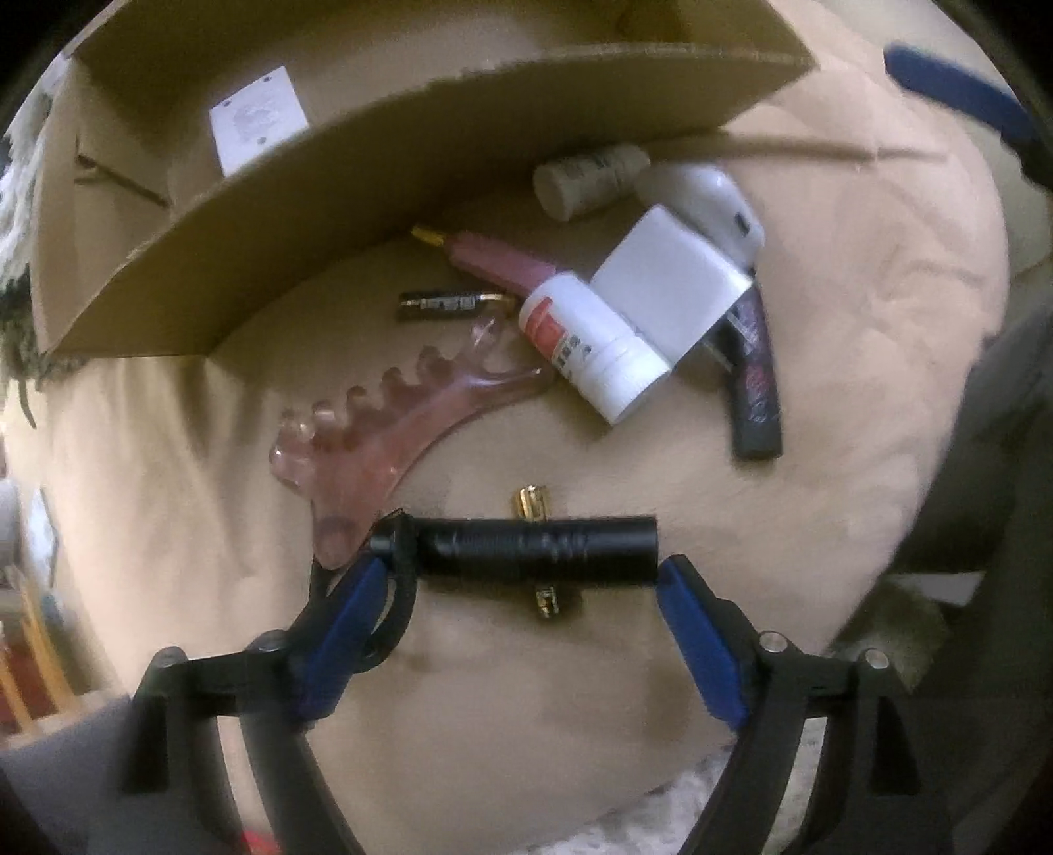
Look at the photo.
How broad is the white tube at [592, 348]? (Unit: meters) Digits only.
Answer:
0.025
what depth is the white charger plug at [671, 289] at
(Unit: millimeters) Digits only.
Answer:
109
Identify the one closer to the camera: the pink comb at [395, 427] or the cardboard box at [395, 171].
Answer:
cardboard box
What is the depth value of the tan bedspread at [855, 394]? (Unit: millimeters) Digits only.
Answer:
131
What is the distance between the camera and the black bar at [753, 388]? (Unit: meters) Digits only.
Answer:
0.120
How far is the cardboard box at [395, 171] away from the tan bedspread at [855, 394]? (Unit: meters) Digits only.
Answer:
0.194
